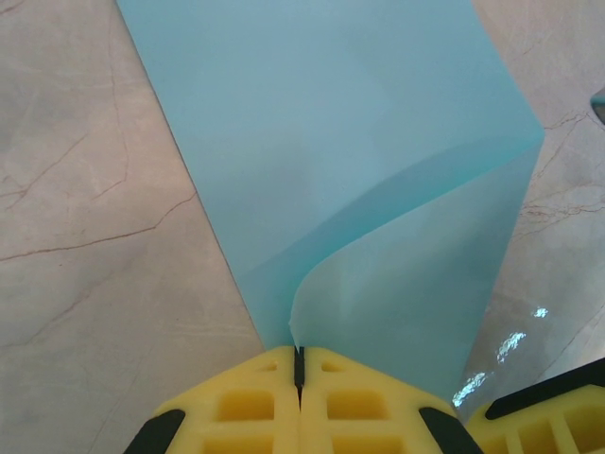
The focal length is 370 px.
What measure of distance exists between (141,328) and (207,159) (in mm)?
41

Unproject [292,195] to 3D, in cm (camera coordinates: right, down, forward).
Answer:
(-0.1, -0.8, 9.5)

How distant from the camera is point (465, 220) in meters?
0.116

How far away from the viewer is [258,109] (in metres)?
0.093

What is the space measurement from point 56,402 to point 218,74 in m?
0.080

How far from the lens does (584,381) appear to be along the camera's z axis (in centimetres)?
8.5

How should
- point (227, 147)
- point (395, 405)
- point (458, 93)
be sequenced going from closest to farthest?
point (395, 405) < point (227, 147) < point (458, 93)

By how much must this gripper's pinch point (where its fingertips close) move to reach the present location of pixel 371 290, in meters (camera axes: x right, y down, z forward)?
(0.020, -0.018, 0.009)

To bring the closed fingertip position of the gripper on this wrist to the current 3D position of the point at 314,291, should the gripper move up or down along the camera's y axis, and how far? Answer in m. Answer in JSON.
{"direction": "up", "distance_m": 0.019}

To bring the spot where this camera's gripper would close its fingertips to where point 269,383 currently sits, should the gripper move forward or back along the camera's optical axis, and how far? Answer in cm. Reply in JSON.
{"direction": "back", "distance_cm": 2.2}

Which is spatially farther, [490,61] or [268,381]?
[490,61]

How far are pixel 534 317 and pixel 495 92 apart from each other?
0.261ft

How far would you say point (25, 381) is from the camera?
0.074m

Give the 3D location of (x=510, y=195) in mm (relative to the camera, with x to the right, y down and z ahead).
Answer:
(73, -11, 125)

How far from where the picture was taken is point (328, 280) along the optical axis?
98 mm

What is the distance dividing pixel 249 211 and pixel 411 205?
0.158ft

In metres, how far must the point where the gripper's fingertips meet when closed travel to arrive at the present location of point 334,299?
0.019

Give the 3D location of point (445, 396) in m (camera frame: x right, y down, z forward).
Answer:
(0.046, 0.053, 0.115)

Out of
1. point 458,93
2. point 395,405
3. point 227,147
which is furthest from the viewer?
point 458,93

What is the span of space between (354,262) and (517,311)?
0.228 ft

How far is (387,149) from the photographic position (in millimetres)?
106

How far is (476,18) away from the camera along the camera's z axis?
12.1cm

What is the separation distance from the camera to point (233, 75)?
0.297 ft

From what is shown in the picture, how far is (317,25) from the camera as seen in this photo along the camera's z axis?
0.099 metres

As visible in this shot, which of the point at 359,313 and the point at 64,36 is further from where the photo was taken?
the point at 359,313

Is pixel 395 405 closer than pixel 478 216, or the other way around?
pixel 395 405

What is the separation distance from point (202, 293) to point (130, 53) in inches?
2.23
